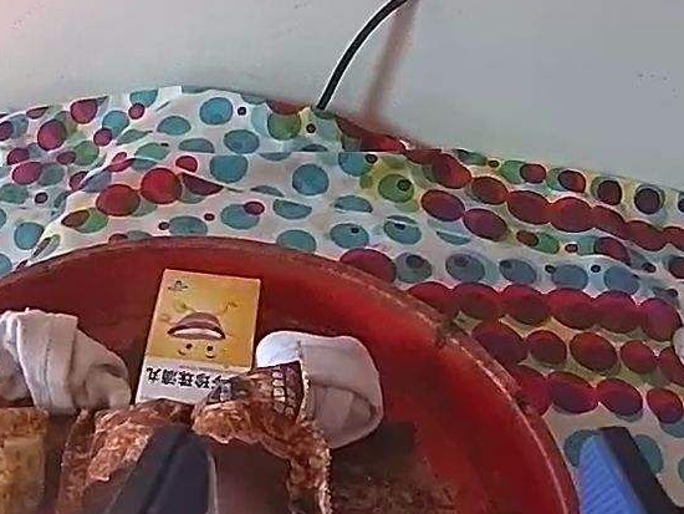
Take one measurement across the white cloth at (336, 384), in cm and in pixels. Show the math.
True span ~ 5.9 cm
Opposite edges: (289, 331), (374, 426)
Span in pixels = sqrt((374 - 289)**2 + (426 - 331)**2) = 127 px
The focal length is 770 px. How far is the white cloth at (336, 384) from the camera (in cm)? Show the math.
Depth = focal length * true span / span in pixels = 770 * 5.9 / 127 = 35.8 cm
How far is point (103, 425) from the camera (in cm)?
29.2
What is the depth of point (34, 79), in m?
0.584
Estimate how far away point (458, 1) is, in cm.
49.0
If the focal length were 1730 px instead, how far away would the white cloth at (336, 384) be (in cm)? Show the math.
Depth = focal length * true span / span in pixels = 1730 * 5.9 / 127 = 80.4 cm
